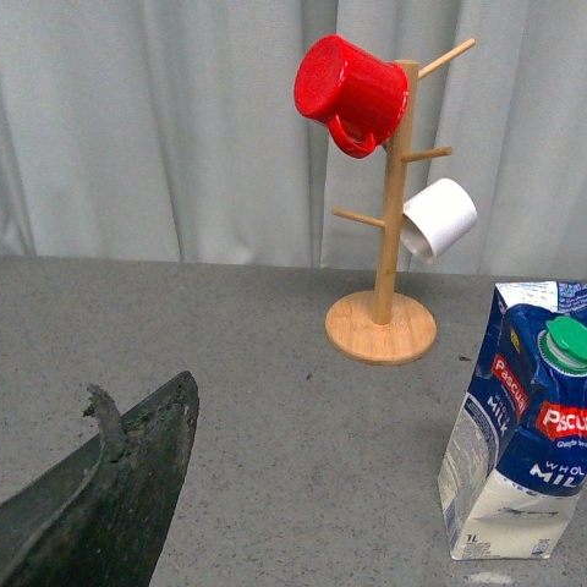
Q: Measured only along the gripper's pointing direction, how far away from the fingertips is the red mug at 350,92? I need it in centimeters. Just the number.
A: 32.5
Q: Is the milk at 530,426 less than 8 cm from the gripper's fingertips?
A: no
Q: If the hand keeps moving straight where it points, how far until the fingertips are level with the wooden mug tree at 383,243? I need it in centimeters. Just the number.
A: 39.6
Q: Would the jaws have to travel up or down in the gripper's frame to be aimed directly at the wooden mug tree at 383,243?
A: down
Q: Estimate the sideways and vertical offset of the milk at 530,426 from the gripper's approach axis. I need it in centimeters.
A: right by 8.8, down by 12.2
